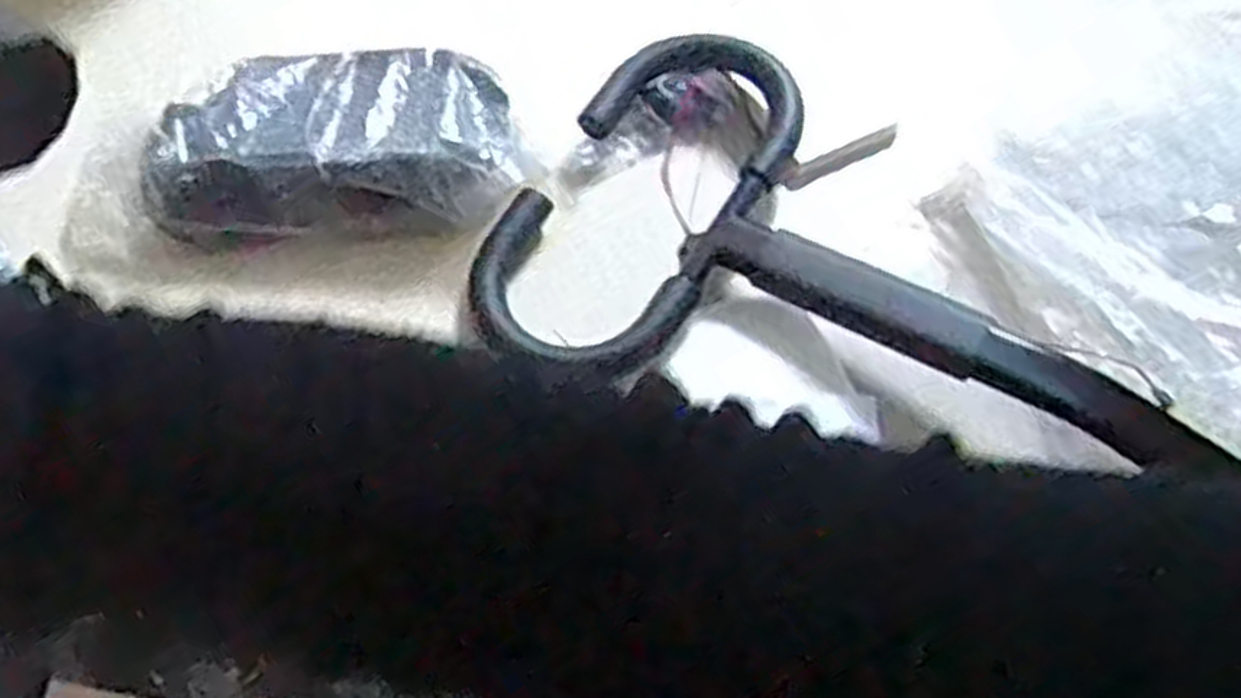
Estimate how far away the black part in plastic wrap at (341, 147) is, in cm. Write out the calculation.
Edges: (140, 188), (537, 161)
True size ≈ 35.6 cm
Size in pixels = √((537 - 140)² + (188 - 161)²) = 398 px
Focal length ≈ 1140 px
Depth = focal length × true size / size in pixels = 1140 × 35.6 / 398 = 102.0 cm
